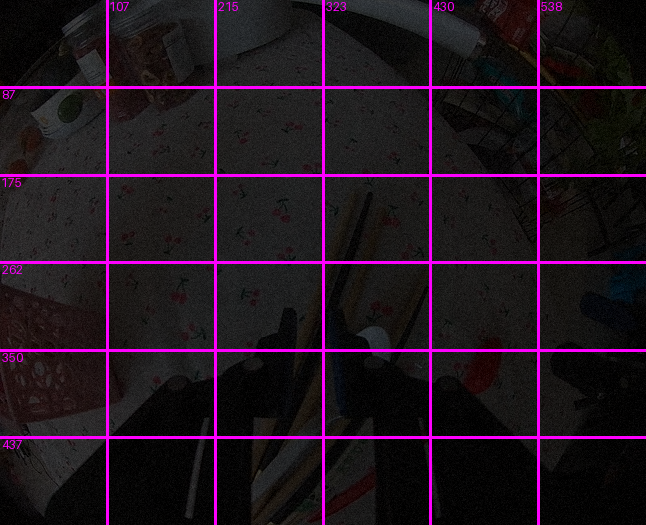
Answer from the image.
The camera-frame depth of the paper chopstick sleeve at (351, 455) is 11.3 centimeters.
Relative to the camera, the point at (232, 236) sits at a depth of 15.5 centimeters.
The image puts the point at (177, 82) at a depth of 16.7 centimeters.
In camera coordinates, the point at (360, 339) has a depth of 9.2 centimeters.
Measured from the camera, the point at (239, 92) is 19.6 centimeters away.
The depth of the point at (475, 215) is 16.8 centimeters.
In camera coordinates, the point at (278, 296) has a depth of 14.6 centimeters.
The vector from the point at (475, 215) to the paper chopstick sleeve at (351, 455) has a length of 19.7 centimeters.
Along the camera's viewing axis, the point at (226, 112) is 18.7 centimeters out.
